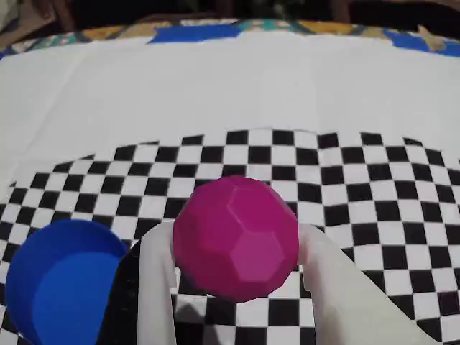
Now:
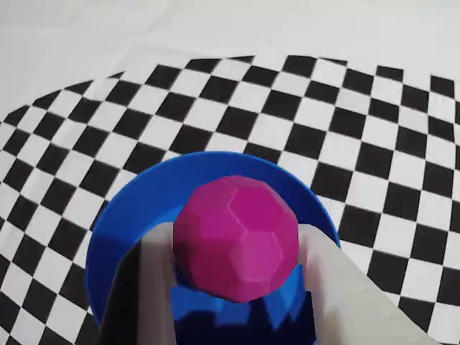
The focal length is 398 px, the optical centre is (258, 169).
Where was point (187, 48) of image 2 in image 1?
[54, 157]
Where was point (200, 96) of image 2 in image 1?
[63, 190]
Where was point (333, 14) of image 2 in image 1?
[153, 105]
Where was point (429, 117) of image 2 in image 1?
[222, 166]
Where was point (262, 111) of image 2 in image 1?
[101, 192]
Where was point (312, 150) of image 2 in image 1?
[133, 211]
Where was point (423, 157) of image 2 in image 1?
hidden
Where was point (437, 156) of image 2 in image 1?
hidden
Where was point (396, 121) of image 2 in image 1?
[194, 176]
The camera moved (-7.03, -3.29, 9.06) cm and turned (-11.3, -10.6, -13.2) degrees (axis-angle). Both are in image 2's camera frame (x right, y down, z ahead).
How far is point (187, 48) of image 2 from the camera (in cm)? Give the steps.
In image 1: (54, 157)
Lens distortion: too large to triangulate
Depth ≈ 26.6 cm
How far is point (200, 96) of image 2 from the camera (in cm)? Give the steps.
In image 1: (63, 190)
Lens distortion: too large to triangulate
Depth ≈ 24.0 cm
